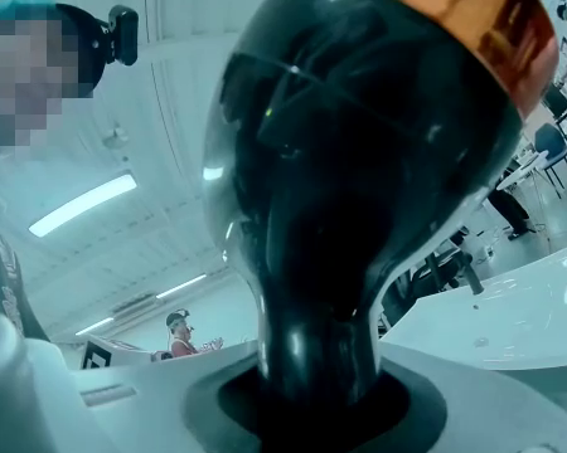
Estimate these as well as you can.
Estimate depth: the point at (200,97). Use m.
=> 1.490 m
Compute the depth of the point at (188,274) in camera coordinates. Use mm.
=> 3847 mm
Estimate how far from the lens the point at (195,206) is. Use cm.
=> 246.7 cm
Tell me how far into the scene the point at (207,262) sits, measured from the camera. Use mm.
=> 4009 mm
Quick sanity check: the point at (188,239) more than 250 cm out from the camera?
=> yes
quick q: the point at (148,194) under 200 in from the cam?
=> yes
